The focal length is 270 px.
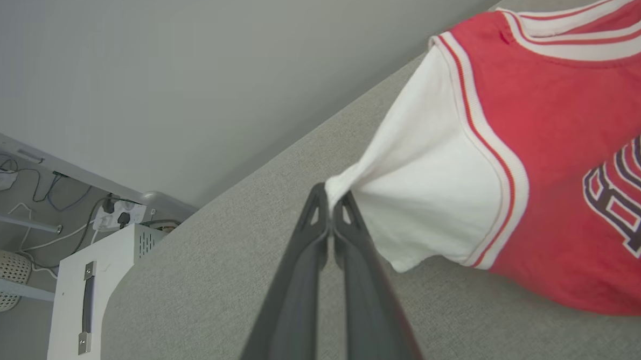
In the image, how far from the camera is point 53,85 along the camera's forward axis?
0.327m

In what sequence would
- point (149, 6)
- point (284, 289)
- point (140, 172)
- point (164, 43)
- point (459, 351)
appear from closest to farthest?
point (284, 289), point (459, 351), point (149, 6), point (164, 43), point (140, 172)

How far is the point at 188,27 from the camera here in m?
0.350

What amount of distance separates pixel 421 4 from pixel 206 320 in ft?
2.017

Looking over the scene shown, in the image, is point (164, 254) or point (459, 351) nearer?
point (459, 351)

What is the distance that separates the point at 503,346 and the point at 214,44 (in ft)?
1.577

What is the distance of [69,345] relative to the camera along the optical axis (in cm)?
54.1

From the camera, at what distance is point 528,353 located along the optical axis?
0.608 ft

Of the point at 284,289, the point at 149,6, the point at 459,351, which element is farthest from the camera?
the point at 149,6

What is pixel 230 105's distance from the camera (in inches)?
18.80

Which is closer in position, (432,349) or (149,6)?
(432,349)

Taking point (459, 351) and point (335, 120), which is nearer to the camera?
point (459, 351)

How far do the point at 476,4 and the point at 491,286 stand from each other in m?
0.613

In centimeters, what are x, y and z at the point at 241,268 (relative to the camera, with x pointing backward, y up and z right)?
(-28.6, -9.6, -8.6)

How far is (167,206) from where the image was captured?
0.608 meters

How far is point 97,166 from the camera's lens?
45.1cm

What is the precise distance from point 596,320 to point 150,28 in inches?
21.33

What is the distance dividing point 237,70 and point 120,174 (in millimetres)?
300

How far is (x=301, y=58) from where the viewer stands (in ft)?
1.533

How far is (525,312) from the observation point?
195 mm

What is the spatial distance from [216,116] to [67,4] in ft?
0.799

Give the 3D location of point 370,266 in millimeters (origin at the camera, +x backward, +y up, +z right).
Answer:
(-70, -23, 13)

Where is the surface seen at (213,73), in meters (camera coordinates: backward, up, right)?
(-0.417, 0.172, -0.174)
